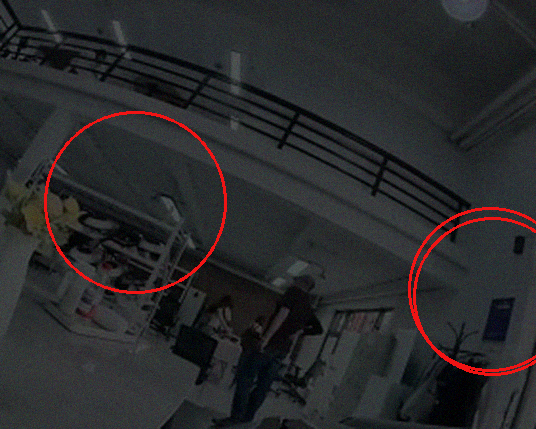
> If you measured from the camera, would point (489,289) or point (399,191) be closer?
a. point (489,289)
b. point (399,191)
a
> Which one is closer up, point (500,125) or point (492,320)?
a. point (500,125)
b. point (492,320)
b
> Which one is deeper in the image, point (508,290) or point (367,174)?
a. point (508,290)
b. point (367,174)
b
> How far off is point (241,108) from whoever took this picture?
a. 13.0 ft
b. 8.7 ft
a
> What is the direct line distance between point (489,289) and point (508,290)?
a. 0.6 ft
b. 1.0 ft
b
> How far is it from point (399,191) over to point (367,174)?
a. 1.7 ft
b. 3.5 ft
a
